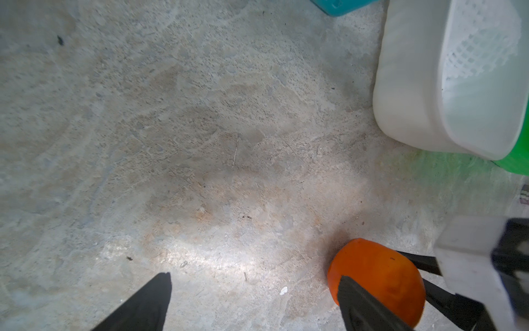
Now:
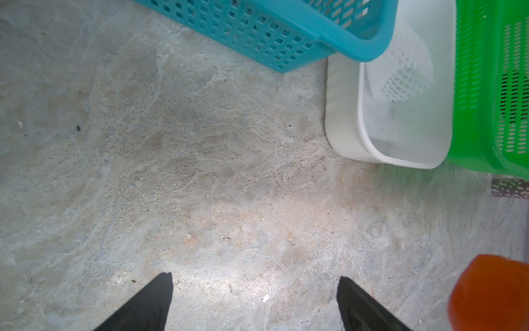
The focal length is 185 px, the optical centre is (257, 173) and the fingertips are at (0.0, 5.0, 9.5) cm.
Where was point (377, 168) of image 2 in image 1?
[418, 156]
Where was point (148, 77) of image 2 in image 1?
out of view
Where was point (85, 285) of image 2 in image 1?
[65, 258]
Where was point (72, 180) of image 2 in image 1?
[49, 115]
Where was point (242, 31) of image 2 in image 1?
out of view
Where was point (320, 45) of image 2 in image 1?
out of view
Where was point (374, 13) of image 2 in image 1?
out of view
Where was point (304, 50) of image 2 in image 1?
out of view
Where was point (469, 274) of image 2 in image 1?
out of view
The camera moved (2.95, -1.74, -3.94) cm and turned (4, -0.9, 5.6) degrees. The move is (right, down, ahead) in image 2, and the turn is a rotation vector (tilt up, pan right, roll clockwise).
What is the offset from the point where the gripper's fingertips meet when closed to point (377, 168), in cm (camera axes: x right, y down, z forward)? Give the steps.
In image 1: (418, 156)
Lens distortion: small
Corrected for the turn = (418, 156) rotated by (-4, 0.9, -5.6) degrees = (420, 153)
Disparity in x = 420 − 377 = 43 px
Pixels from centre = 420 − 257 = 163 px
Depth = (focal length × move right − pixels from centre × move ahead) ÷ disparity = (185 × 2.95 − 163 × (-3.94)) ÷ 43 = (545.75 − (-642.22)) ÷ 43 = 1187.97 ÷ 43 = 27.6 cm
Right of the camera = (x − centre x) × depth ÷ focal length = (377 − 257) × 27.6 ÷ 185 = 17.9 cm
Down from the camera = (y − centre y) × depth ÷ focal length = (168 − 173) × 27.6 ÷ 185 = -0.7 cm
From the fingertips = (right, down, depth) − fingertips = (17.9, -0.7, 27.6) − (0.0, 5.0, 9.5) = (17.9, -5.7, 18.1) cm
Would closing now pinch that exact spot? no
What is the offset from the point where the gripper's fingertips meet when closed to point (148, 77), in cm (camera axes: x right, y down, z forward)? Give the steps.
In image 1: out of view, so can't triangulate
Depth by eye ≈ 16.7 cm
Right of the camera ≈ -9.8 cm
Down from the camera ≈ -8.2 cm
From the fingertips = (right, down, depth) − fingertips = (-9.8, -8.2, 16.7) − (0.0, 5.0, 9.5) = (-9.8, -13.2, 7.2) cm
Would closing now pinch that exact spot? no
